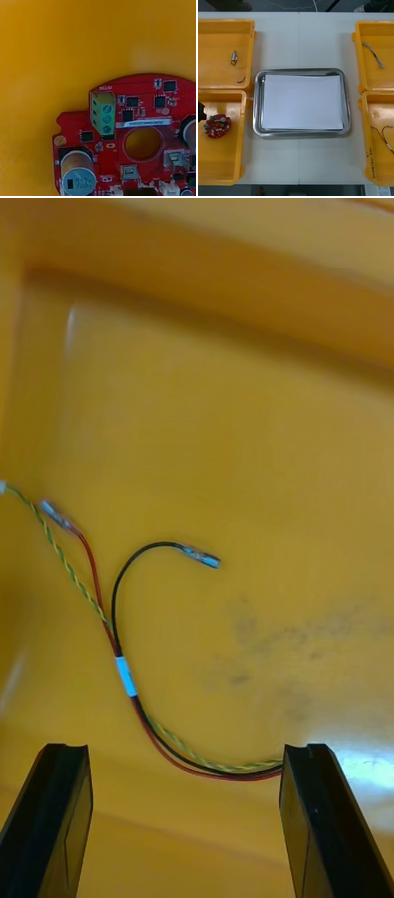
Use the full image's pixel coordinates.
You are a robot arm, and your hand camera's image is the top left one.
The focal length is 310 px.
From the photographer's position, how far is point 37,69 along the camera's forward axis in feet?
0.473

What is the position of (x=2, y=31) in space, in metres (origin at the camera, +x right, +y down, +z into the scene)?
(-0.042, -0.029, 0.131)

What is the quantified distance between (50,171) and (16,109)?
0.045 meters

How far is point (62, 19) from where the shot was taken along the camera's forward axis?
0.133 metres

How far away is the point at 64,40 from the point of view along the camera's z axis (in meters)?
0.139

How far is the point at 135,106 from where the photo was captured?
0.514 feet

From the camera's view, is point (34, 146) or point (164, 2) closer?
point (164, 2)

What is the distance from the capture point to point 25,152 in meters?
0.169

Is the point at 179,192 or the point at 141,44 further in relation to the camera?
the point at 179,192

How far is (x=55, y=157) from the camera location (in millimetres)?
167

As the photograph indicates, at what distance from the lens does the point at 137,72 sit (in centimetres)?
15.4

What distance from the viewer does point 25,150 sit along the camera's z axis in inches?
6.64

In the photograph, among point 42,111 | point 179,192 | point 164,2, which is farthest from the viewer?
point 179,192

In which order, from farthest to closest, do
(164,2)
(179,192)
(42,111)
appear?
(179,192), (42,111), (164,2)

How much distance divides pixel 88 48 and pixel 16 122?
0.175 feet

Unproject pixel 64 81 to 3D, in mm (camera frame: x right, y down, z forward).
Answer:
(-16, -8, 150)

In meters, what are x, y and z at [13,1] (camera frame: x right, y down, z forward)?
(-0.036, -0.041, 0.125)

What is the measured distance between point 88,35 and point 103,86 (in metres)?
0.027

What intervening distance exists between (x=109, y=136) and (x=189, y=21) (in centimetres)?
6.7

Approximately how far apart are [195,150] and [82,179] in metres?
0.054

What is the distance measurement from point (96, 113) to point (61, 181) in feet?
0.122

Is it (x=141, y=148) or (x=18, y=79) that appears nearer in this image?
(x=18, y=79)

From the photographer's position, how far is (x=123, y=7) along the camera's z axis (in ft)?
0.443
